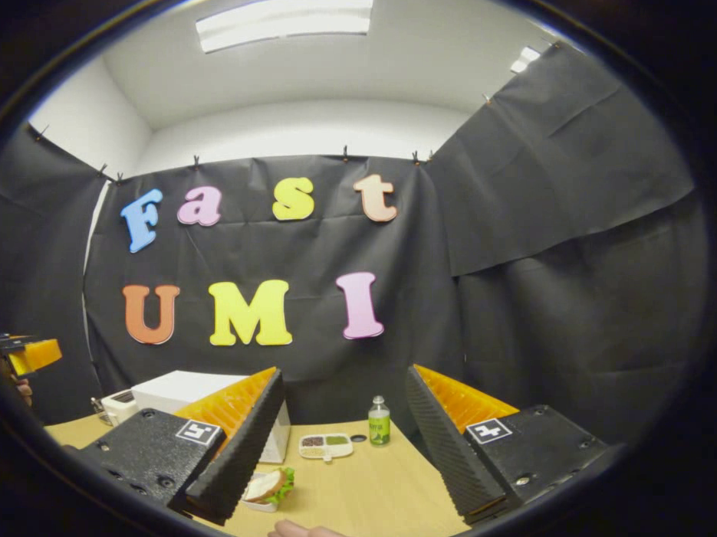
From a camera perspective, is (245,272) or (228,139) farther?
(228,139)

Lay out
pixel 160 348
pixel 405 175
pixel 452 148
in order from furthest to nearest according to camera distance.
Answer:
pixel 405 175 → pixel 452 148 → pixel 160 348

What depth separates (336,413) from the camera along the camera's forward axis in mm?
836

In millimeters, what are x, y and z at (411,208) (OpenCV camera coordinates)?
(259, -327, 1137)

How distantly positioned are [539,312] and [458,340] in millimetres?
429

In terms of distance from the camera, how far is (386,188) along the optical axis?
3.878 ft

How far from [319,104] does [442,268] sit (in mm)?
1774

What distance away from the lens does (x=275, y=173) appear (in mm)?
1093

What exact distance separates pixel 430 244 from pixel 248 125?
1596mm

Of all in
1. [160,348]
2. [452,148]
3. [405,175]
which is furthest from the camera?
[405,175]

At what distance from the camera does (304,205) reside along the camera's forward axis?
1090 mm

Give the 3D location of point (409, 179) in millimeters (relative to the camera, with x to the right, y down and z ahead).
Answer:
(279, -540, 1221)

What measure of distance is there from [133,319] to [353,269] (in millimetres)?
1025

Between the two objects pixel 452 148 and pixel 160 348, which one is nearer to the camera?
pixel 160 348

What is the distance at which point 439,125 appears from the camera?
186.3 centimetres

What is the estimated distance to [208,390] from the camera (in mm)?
519

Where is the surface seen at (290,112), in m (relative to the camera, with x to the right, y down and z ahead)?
(-0.494, -1.382, 1.487)

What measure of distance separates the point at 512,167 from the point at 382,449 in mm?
1153

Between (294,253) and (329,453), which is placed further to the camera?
(294,253)

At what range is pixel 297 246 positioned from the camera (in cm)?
103.0

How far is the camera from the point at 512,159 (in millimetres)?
688

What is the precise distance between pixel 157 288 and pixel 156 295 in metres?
0.040

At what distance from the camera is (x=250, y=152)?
1.110 metres
